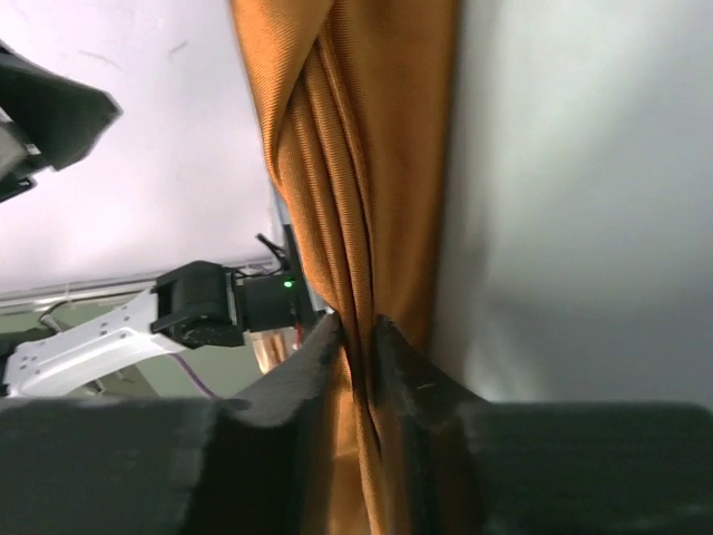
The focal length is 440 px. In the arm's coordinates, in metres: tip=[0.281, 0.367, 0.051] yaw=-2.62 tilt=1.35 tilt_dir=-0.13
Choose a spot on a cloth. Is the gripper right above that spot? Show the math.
Cloth: pixel (350, 75)
Where the gripper would land: (452, 309)
Gap right in the picture ≈ 0.006 m (measured in the arm's xy plane; from this camera angle, the point appears left of the landing spot)
Gap up in the picture ≈ 0.076 m
Picture right, in the arm's axes = (cos(yaw), sin(yaw)) = (cos(-2.62), sin(-2.62)) = (-0.867, -0.498)
Picture up, in the arm's axes = (-sin(yaw), cos(yaw)) = (0.498, -0.867)
Move = gap right × picture right + gap up × picture up = 0.006 × (-0.867, -0.498) + 0.076 × (0.498, -0.867) = (0.033, -0.069) m
New position = tip + move = (0.281, 0.367) + (0.033, -0.069) = (0.314, 0.298) m
Distance to move = √(0.033² + (-0.069)²) = 0.076 m
Lined up (within 0.02 m)? 0.076 ≥ 0.02, so no
